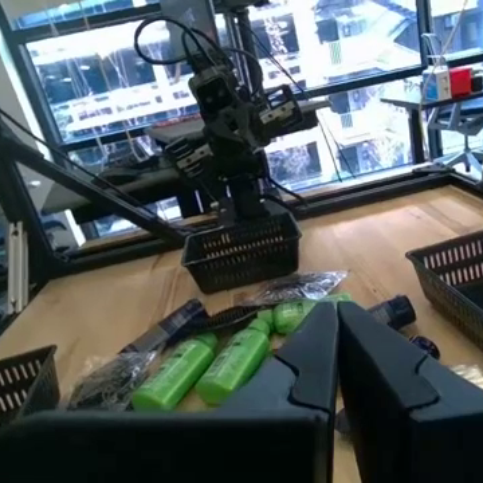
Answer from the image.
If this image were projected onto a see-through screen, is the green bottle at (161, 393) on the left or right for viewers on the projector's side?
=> left
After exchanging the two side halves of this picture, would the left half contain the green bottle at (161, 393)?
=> no
